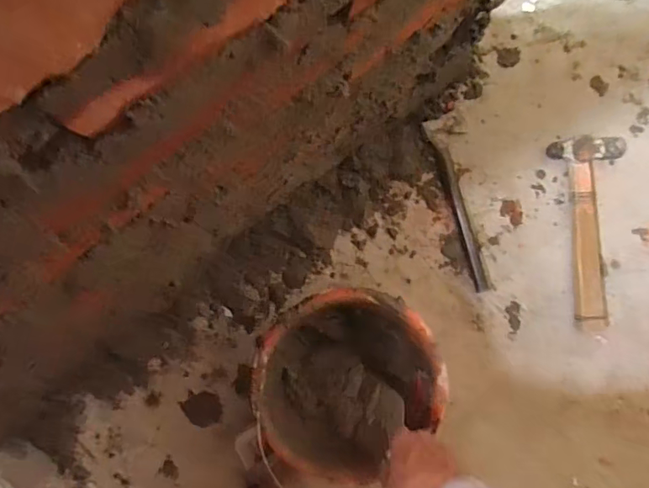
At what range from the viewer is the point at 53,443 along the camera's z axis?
754mm

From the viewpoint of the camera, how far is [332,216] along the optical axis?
0.758 meters

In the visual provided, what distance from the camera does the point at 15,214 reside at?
19.8 centimetres

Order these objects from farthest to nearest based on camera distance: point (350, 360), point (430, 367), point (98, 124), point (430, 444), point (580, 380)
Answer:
point (580, 380) > point (350, 360) > point (430, 367) > point (430, 444) > point (98, 124)

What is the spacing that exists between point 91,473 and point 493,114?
0.825m

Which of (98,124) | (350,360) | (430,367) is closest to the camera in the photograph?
(98,124)

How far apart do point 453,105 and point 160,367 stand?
0.598 metres

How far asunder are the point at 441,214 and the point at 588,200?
0.211 m

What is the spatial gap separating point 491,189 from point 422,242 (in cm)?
13.4

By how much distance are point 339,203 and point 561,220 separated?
33.9 centimetres

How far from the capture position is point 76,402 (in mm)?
758

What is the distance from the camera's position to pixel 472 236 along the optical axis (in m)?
0.753

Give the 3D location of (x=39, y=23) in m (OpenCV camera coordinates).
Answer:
(-0.062, -0.048, 0.108)

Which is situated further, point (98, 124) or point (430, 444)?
point (430, 444)

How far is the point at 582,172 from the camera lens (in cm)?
73.9

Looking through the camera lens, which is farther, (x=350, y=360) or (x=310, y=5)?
(x=350, y=360)

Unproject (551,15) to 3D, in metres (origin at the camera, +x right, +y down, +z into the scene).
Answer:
(0.341, -0.344, 0.751)

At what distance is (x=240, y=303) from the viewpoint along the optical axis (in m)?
0.765

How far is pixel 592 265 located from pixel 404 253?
27.5 cm

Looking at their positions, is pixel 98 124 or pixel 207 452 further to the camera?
pixel 207 452

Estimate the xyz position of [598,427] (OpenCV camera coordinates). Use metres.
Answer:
(0.431, 0.290, 0.786)

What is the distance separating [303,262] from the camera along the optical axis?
763 mm

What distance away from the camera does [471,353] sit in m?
0.777
